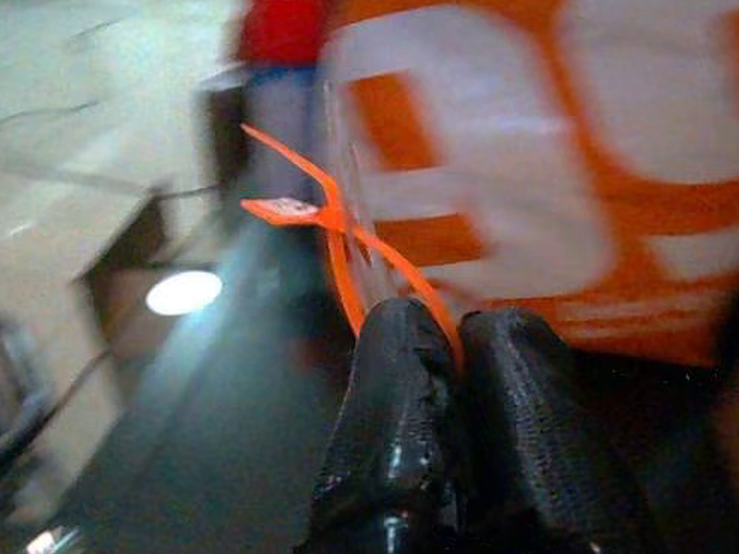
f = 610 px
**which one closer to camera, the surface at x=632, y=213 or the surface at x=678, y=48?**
The surface at x=678, y=48.

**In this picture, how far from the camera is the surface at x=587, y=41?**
268 millimeters.

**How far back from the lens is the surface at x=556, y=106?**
287 millimeters.

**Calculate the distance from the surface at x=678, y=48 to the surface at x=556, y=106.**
58 millimeters.

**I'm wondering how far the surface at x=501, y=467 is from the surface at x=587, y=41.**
257 millimeters.

